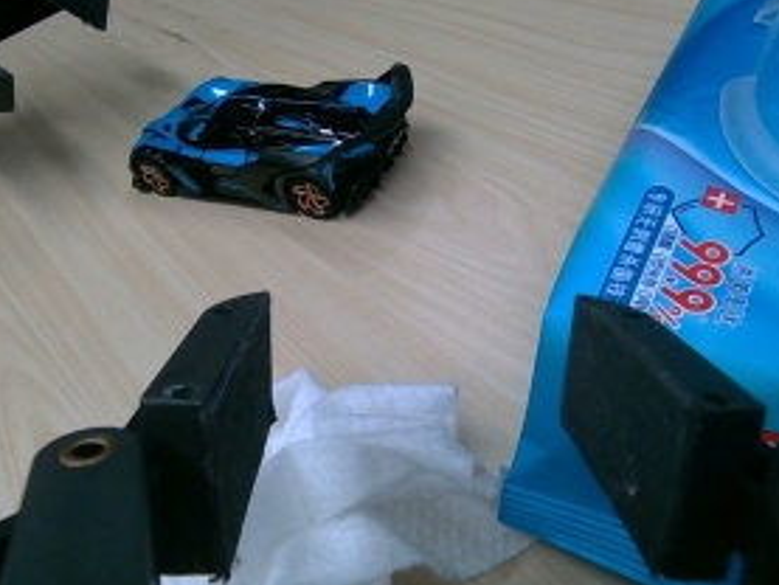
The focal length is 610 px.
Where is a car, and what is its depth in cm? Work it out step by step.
Pixel: (271, 144)
Endpoints: (130, 156), (405, 139)
Apparent span = √((405 - 130)² + (156 - 139)²) = 276 px
Physical span ≈ 12.9 cm
Distance from the camera = focal length × physical span / apparent span = 610 × 12.9 / 276 = 28.5 cm
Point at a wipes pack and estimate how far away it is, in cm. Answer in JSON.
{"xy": [769, 232], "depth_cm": 12.1}
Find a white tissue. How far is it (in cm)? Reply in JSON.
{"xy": [375, 493], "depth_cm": 15.4}
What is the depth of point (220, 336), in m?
0.087
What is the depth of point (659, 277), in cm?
11.9
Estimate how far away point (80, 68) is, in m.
0.439
